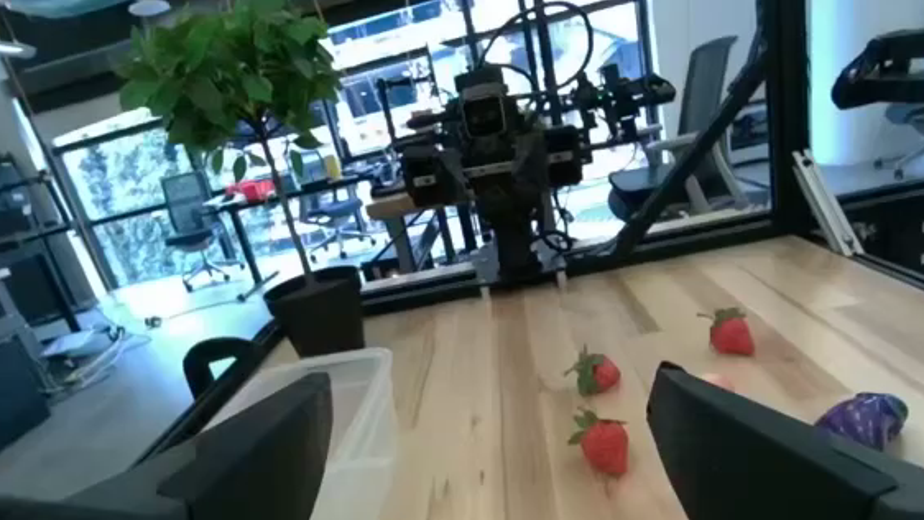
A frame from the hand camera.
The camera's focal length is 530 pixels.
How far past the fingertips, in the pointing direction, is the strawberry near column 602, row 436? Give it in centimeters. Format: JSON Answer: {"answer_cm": 20.9}
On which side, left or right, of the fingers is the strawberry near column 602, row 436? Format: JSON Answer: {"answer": "right"}
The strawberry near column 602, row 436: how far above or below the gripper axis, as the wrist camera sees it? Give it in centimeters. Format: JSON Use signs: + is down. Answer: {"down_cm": 15.3}
